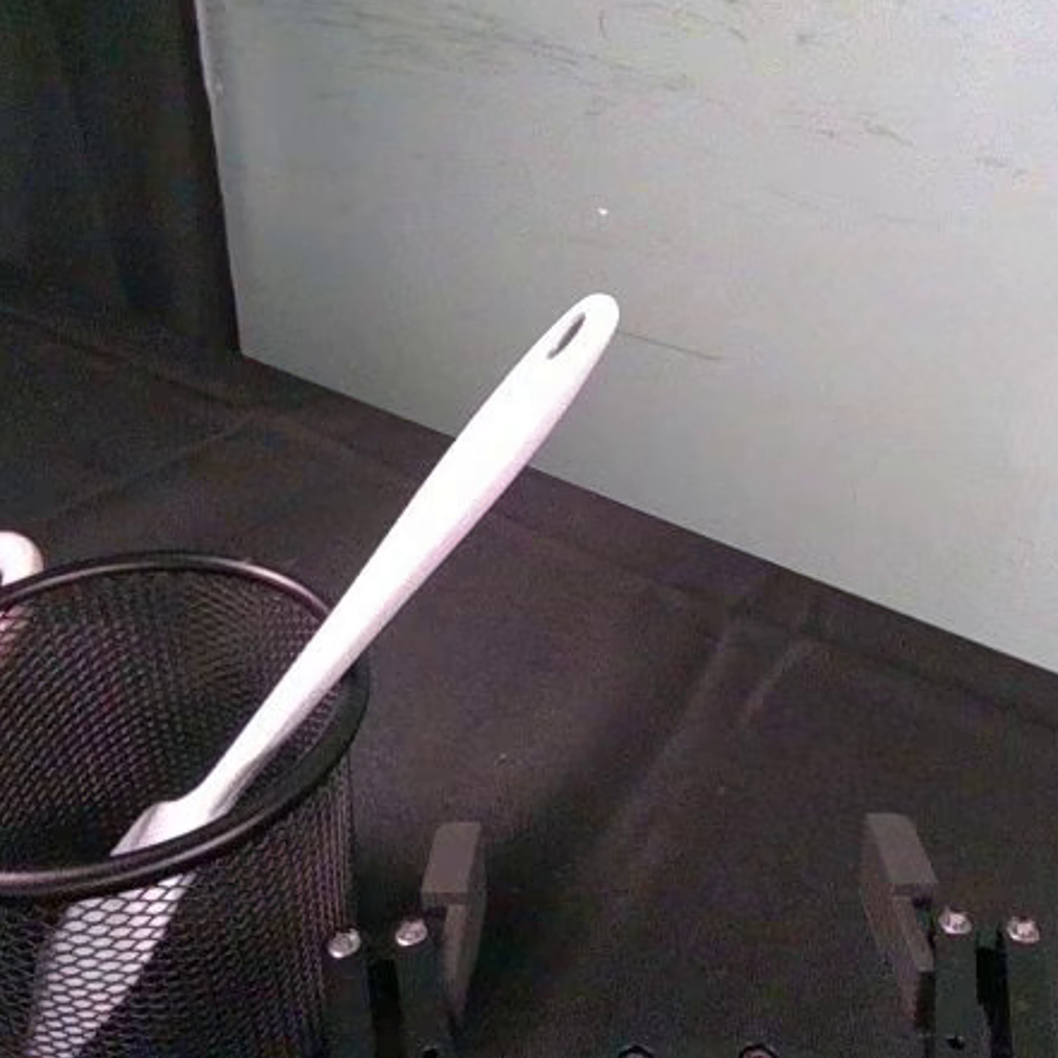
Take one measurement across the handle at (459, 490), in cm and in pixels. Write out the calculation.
Real span: about 12.7 cm
Endpoints: (208, 814), (609, 298)
Span in the image = sqrt((609 - 208)^2 + (814 - 298)^2) = 653 px
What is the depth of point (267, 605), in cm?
21.0
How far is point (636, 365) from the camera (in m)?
0.77
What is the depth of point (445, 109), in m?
0.76
